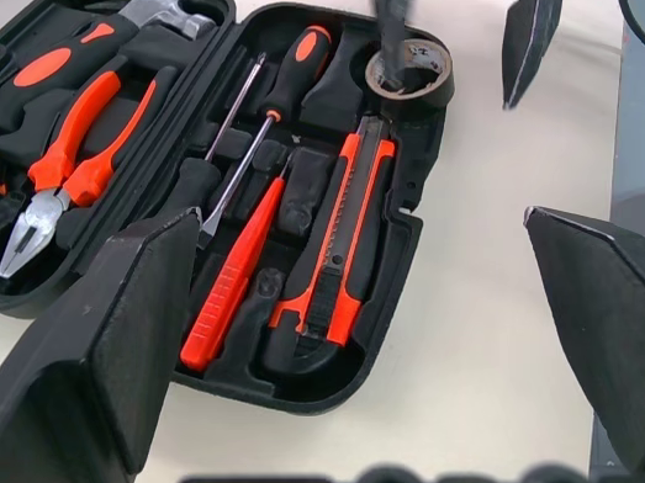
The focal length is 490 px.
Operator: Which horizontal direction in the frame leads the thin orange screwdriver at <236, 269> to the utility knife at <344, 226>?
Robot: right
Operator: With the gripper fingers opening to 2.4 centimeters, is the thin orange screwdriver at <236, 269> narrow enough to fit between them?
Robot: Yes
